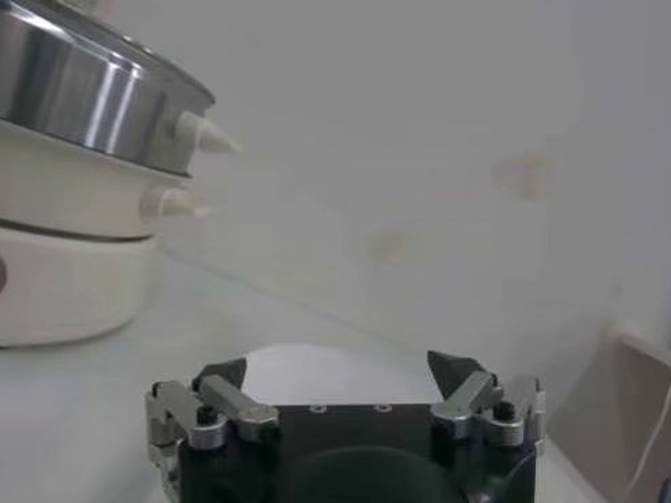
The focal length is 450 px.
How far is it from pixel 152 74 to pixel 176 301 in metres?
0.278

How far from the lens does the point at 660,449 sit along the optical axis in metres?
0.553

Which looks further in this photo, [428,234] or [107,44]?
[428,234]

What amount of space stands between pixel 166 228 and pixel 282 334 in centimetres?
26.9

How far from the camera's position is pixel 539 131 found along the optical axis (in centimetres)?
68.0

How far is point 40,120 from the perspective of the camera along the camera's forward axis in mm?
256

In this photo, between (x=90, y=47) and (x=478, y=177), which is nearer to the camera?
(x=90, y=47)

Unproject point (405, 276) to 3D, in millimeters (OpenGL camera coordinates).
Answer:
(106, -39, -698)

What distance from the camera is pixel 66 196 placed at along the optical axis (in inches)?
11.17

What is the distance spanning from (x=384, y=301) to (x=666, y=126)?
49.4 centimetres

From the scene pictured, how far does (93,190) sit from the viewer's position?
295 millimetres

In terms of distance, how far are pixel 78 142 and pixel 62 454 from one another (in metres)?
0.180

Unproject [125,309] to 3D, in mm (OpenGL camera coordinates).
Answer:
(-177, -49, -372)

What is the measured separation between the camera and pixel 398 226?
688mm

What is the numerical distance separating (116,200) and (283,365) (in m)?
0.201

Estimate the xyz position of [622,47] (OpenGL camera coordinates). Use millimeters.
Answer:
(417, 297, -672)

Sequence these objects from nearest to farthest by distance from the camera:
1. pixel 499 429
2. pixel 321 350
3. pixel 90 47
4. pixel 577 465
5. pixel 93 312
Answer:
pixel 499 429 → pixel 90 47 → pixel 93 312 → pixel 321 350 → pixel 577 465

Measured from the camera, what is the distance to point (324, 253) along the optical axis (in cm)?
68.9

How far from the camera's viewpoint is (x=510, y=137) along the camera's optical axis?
679 millimetres

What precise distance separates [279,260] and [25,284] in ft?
1.379

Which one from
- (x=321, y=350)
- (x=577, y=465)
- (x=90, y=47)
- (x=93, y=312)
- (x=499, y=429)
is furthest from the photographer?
(x=577, y=465)

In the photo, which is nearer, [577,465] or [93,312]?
[93,312]

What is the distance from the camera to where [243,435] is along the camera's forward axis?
14.4 cm
